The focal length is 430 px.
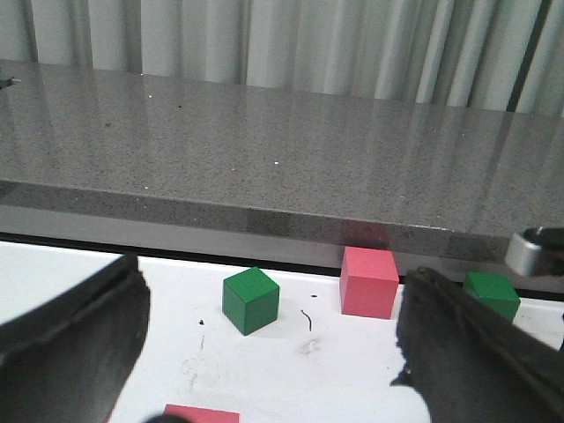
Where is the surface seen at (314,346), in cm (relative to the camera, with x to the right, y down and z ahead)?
(3.5, 17.2, 48.3)

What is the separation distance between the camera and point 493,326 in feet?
0.257

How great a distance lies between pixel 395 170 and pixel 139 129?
44.9 centimetres

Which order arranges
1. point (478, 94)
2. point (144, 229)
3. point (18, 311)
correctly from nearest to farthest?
point (18, 311)
point (144, 229)
point (478, 94)

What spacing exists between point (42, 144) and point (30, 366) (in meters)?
0.711

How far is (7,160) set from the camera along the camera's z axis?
0.619 m

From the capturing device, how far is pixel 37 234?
612 mm

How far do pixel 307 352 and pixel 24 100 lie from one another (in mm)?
758

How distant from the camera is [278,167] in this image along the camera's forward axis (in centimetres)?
67.4

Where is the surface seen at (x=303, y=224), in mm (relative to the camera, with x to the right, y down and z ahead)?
(27, 42, 562)

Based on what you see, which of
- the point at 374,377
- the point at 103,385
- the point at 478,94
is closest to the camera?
the point at 103,385

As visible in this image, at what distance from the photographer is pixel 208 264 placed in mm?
596

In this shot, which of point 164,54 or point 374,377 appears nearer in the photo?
point 374,377

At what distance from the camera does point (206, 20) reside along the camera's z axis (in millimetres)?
1053

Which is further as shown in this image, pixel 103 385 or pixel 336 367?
pixel 336 367

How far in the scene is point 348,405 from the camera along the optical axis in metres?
0.421

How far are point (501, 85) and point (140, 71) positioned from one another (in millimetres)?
925

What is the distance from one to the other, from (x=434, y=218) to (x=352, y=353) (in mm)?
208

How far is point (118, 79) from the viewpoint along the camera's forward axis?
106.0cm

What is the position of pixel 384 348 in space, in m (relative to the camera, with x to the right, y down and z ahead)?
(0.115, 0.176, 0.489)

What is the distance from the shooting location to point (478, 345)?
0.079m

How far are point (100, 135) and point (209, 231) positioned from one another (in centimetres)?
29.7

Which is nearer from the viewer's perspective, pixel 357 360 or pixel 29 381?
pixel 29 381
